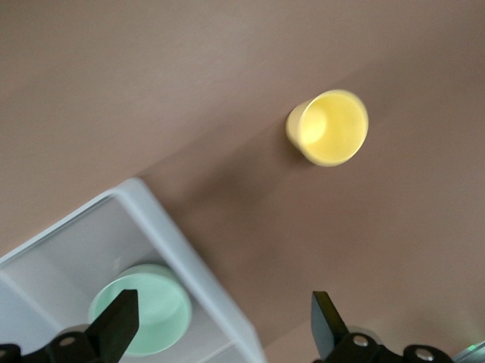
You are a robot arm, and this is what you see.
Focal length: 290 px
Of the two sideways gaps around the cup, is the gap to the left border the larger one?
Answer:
yes
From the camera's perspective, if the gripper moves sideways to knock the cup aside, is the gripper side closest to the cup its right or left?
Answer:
right
